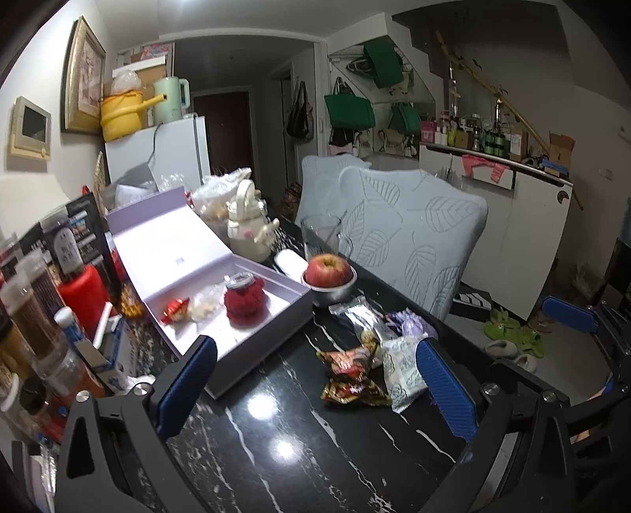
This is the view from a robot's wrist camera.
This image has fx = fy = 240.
The distance from the camera to the spot at pixel column 301, row 157 is 2465 mm.
The distance of the spot at pixel column 464, row 318 from the spot at pixel column 288, row 407 is about 1500 mm.
Seen from the camera, of the spot at pixel column 288, row 407 and the spot at pixel column 464, row 318 the further one is the spot at pixel column 464, row 318.
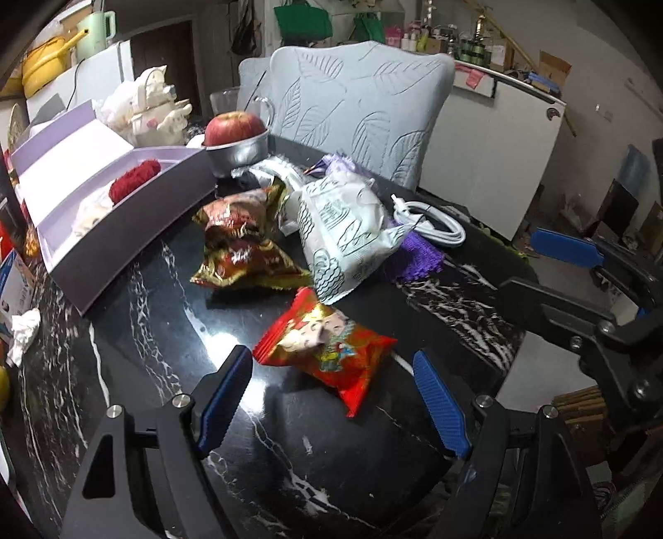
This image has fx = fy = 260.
The distance from the camera to the spot at pixel column 279, row 351 is 115 mm.
The distance of the spot at pixel column 230, row 448 from the spot at pixel column 381, row 408 is about 87 mm.
Seen from the camera, of the spot at pixel column 471, row 376 and the spot at pixel column 230, row 448 the further one is the spot at pixel column 471, row 376.
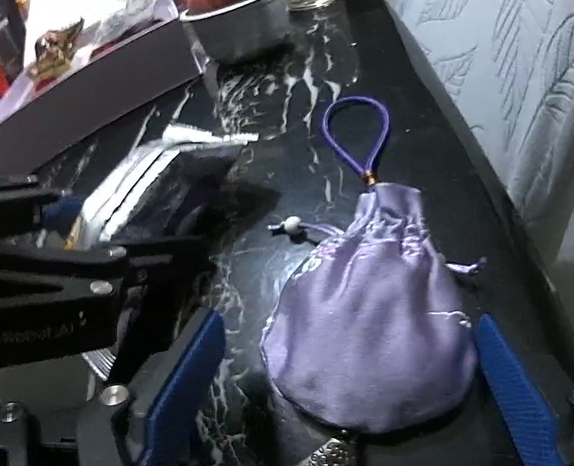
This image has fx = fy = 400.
The distance from the camera to the spot at pixel column 49, row 446 is 63 mm.
The distance of the spot at pixel column 556, row 200 from the spot at pixel column 49, row 446 is about 364 mm.
Seen from the camera, of the spot at pixel column 350, row 282 and the spot at pixel column 556, row 200 the further one is the spot at pixel column 556, row 200.
